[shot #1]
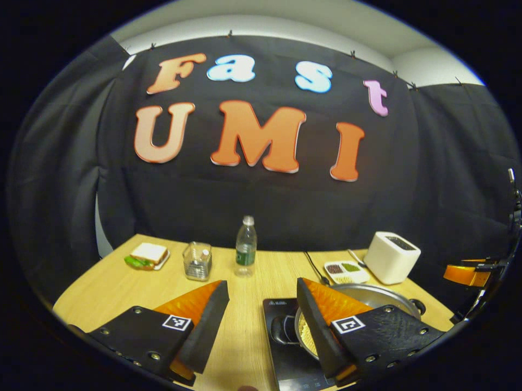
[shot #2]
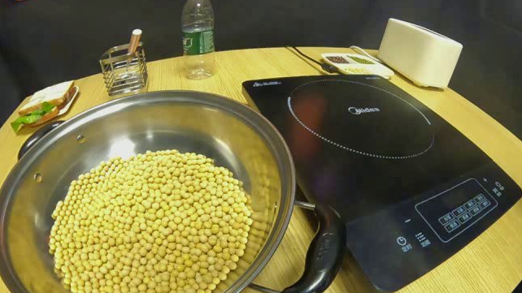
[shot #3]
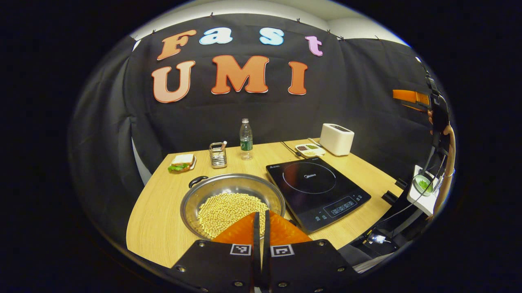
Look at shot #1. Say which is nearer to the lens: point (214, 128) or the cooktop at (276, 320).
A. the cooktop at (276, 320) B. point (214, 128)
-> A. the cooktop at (276, 320)
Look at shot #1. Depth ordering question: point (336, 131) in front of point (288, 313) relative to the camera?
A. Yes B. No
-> B. No
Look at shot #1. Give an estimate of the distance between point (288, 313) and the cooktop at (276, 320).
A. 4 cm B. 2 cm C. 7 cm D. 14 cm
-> A. 4 cm
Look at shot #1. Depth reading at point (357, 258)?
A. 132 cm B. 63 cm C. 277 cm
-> B. 63 cm
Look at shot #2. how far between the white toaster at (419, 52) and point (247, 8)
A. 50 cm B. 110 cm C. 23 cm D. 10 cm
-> A. 50 cm
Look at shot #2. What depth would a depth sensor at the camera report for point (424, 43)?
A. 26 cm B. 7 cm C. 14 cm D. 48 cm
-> D. 48 cm
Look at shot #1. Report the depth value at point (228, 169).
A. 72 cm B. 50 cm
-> A. 72 cm
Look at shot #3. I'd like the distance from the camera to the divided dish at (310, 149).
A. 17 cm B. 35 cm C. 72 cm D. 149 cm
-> C. 72 cm
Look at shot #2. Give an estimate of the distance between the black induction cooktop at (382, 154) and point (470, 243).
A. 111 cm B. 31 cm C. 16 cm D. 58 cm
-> C. 16 cm
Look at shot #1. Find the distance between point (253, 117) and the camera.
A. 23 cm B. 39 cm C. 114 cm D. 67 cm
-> D. 67 cm
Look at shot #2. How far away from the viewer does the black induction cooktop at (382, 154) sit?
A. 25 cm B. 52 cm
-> A. 25 cm
